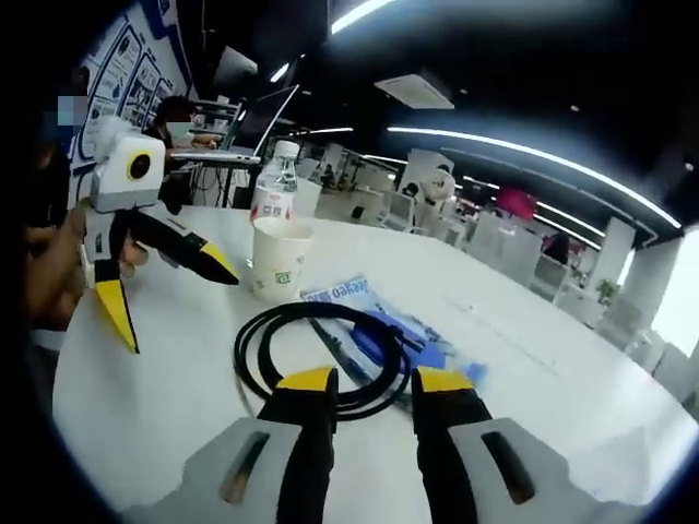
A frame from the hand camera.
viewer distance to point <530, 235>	1.2 m
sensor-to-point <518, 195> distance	2.7 m
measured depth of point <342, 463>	0.1 m
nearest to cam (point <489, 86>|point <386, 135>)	point <489, 86>
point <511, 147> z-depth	3.3 m
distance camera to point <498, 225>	1.3 m
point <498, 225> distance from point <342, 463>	1.5 m
